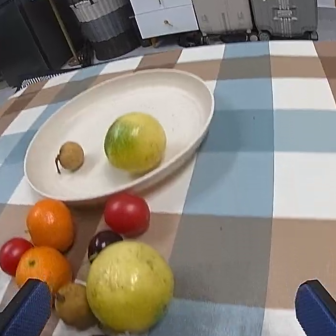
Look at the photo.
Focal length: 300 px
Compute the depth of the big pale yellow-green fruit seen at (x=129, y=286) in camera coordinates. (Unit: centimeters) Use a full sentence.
Relative to the camera, the big pale yellow-green fruit seen at (x=129, y=286) sits at a depth of 13.3 centimetres.

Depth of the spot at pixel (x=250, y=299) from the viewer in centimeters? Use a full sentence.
The z-distance from the camera to the spot at pixel (x=250, y=299) is 15.4 centimetres.

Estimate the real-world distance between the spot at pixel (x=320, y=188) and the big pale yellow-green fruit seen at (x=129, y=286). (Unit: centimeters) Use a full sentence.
Measured point to point, the spot at pixel (x=320, y=188) and the big pale yellow-green fruit seen at (x=129, y=286) are 15.0 centimetres apart.

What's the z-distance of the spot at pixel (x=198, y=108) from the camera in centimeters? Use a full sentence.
In this image, the depth of the spot at pixel (x=198, y=108) is roughly 29.2 centimetres.

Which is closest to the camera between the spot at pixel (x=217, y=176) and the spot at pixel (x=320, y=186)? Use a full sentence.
Of the spot at pixel (x=320, y=186) and the spot at pixel (x=217, y=176), the one nearer the lens is the spot at pixel (x=320, y=186).

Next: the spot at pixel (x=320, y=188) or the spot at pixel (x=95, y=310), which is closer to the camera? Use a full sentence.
Weighing the spot at pixel (x=320, y=188) against the spot at pixel (x=95, y=310) for camera distance, the nearer is the spot at pixel (x=95, y=310).

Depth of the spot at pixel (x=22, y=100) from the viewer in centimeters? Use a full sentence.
By my estimate, the spot at pixel (x=22, y=100) is 50.4 centimetres from the camera.

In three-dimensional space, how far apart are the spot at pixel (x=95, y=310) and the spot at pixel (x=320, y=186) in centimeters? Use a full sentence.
Measured point to point, the spot at pixel (x=95, y=310) and the spot at pixel (x=320, y=186) are 17.2 centimetres apart.

